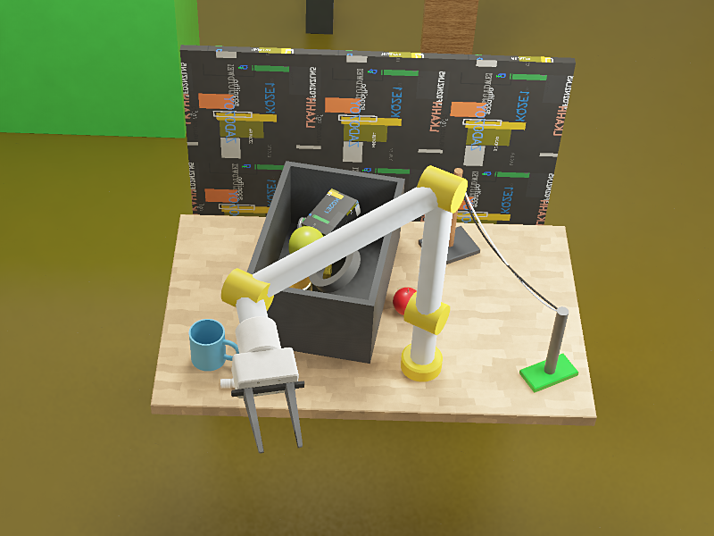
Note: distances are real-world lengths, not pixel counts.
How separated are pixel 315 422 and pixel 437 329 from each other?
1.043 m

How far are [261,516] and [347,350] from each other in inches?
31.97

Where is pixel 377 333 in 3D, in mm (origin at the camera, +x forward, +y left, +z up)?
(2538, -41, -135)

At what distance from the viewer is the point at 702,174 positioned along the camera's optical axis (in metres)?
4.103

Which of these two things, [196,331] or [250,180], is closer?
[196,331]

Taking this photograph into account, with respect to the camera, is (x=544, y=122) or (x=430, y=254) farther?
(x=544, y=122)

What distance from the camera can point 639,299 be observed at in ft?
12.089

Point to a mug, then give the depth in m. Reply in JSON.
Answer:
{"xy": [209, 345], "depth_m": 2.402}

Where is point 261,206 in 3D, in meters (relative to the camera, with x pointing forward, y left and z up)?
(3.094, 0.238, 0.153)

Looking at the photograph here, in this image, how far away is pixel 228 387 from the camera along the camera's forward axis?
2419 mm

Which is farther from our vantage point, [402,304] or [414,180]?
[414,180]

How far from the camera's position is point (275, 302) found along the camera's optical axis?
2.409m

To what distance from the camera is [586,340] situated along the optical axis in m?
3.561

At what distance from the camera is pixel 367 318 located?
239.3cm

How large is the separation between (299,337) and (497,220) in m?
0.846

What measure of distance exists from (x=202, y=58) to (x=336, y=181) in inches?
17.15

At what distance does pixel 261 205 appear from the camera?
309.0 centimetres

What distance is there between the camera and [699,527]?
3126 millimetres
